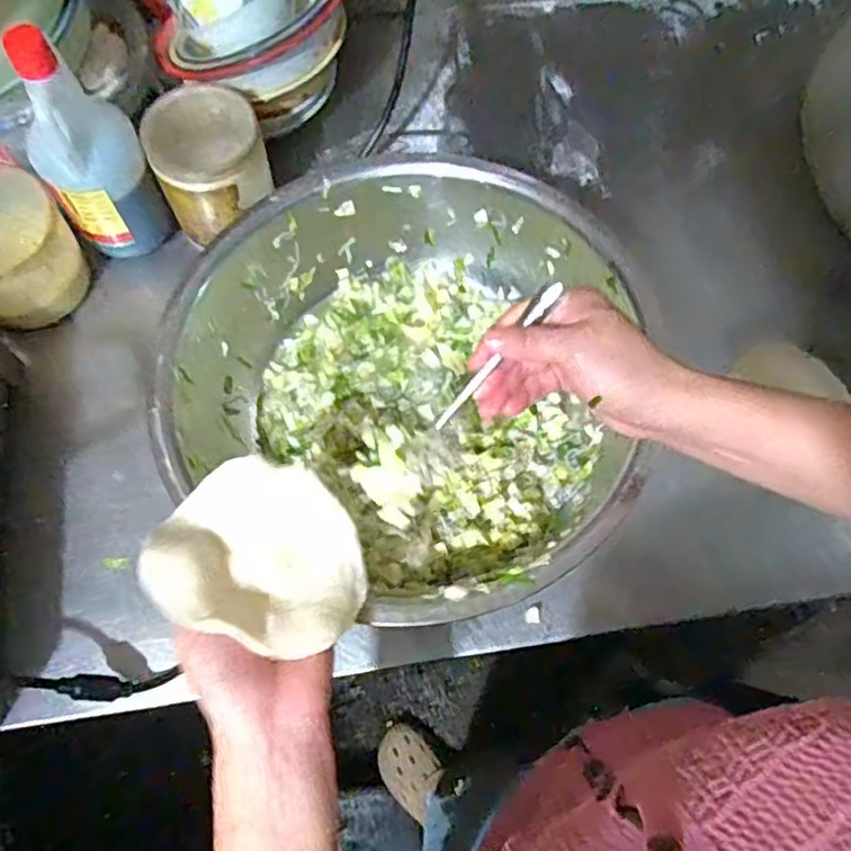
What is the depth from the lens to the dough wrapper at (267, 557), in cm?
40.1
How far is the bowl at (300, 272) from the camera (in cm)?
56.1
